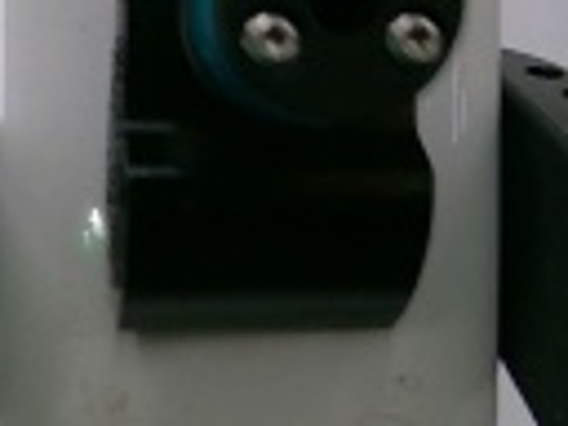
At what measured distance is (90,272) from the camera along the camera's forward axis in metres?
0.09

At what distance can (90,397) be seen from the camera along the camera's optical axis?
9.2 cm

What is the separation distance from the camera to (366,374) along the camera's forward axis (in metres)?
0.10

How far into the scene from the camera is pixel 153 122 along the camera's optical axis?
0.08 meters

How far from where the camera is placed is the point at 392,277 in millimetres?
90

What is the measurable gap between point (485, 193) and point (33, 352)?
4.6 cm

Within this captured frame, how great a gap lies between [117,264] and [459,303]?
0.107 ft

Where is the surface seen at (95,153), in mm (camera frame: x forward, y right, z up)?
(90, -18, 6)

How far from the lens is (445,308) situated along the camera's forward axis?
9.6 centimetres

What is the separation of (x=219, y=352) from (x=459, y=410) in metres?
0.02

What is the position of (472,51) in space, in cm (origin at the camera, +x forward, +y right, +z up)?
(9.4, 1.8, 1.6)

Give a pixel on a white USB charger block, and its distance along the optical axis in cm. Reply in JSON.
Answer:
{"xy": [51, 219], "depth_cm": 9.0}

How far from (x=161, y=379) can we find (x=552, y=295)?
1.43 inches

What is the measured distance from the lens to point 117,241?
0.288 ft

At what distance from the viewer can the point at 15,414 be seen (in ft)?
0.30
